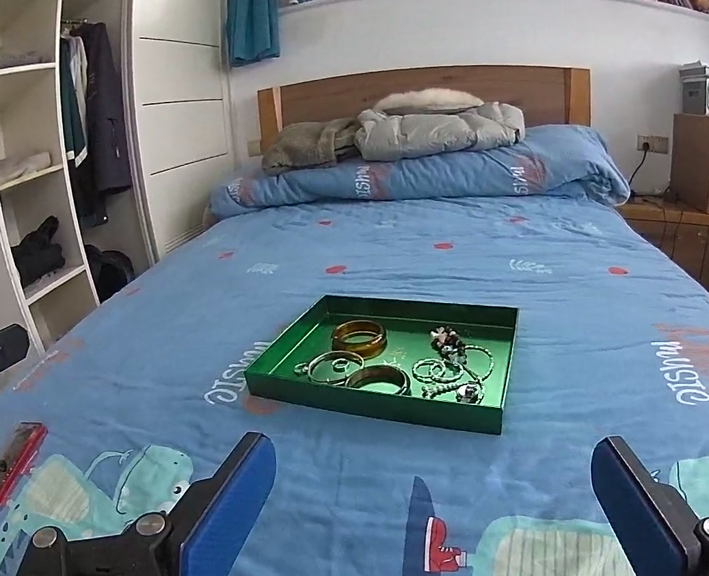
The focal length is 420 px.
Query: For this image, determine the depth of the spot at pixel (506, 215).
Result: About 116.1 centimetres.
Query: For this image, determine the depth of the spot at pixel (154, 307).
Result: About 83.7 centimetres.
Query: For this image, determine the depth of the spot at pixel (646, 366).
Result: About 42.1 centimetres.
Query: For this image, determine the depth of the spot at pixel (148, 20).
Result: About 137.5 centimetres.
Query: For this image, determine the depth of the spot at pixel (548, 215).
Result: About 114.4 centimetres.
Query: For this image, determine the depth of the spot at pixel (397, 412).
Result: About 41.1 centimetres.
